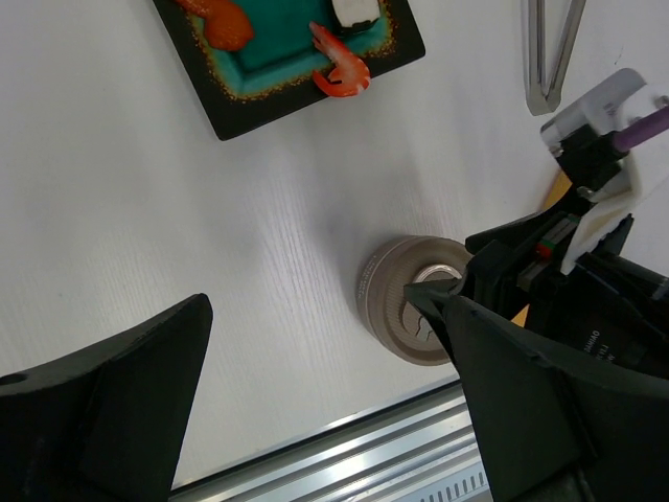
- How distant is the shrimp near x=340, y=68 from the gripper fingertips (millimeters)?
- Looks like 267mm.
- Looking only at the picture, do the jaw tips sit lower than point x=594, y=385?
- No.
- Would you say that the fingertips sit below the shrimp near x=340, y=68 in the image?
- Yes.
